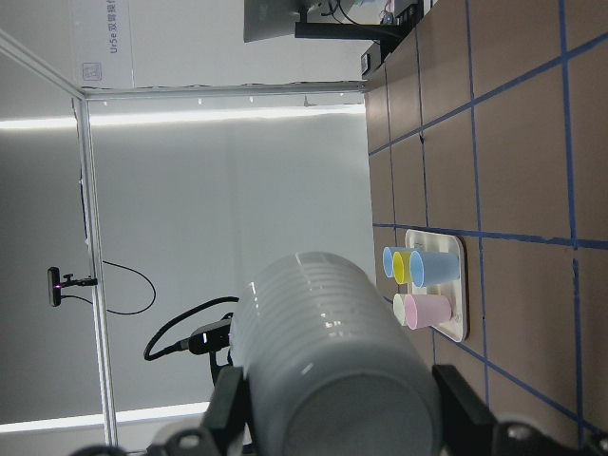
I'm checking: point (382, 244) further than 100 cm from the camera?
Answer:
Yes.
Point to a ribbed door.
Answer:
The camera can't see the ribbed door from here.
